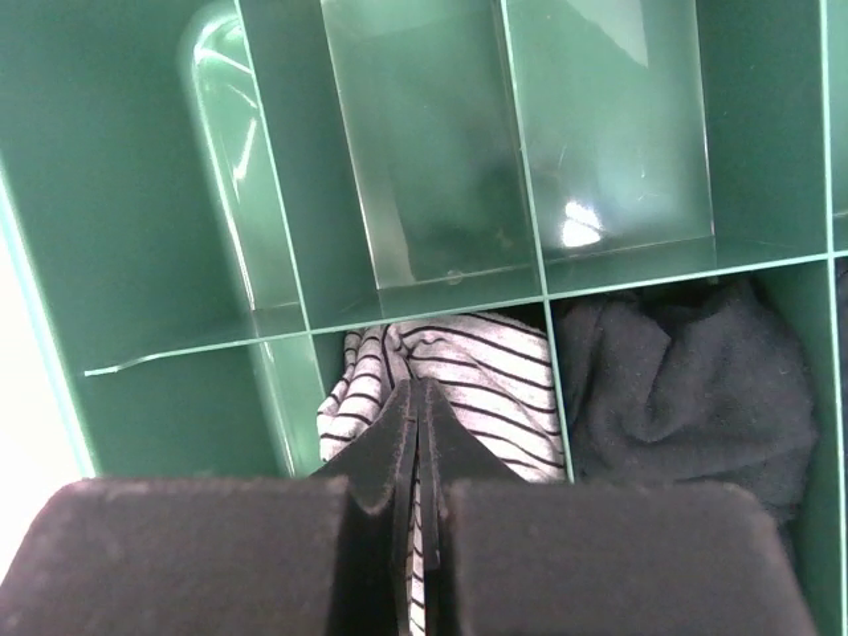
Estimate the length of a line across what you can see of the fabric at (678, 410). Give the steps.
True size ≈ 5.4 cm
Edges: (569, 422), (811, 396)
Apparent size = √((811 - 569)² + (422 - 396)²) = 243 px
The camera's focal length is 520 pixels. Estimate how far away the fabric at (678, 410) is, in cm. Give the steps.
Depth = focal length · true size / apparent size = 520 · 5.4 / 243 = 11.6 cm
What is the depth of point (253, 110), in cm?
19.1
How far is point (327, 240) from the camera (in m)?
0.153
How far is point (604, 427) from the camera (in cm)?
12.4
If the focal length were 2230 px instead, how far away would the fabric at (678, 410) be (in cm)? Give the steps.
Depth = focal length · true size / apparent size = 2230 · 5.4 / 243 = 49.6 cm
